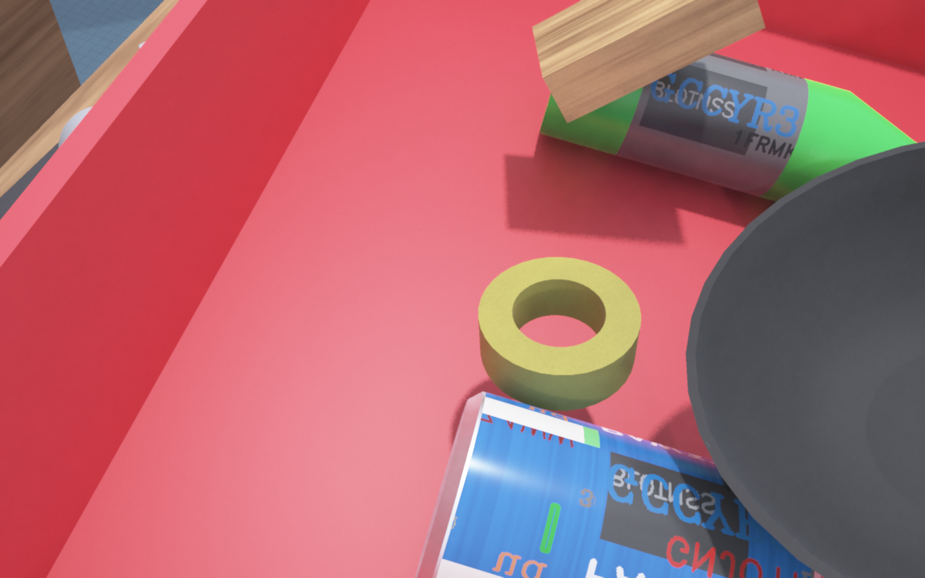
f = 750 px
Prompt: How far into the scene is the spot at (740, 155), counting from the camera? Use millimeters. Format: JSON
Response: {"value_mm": 354}

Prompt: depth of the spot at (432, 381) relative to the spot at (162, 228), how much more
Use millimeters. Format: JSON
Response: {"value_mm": 49}

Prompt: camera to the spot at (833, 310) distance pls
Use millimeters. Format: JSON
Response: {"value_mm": 265}

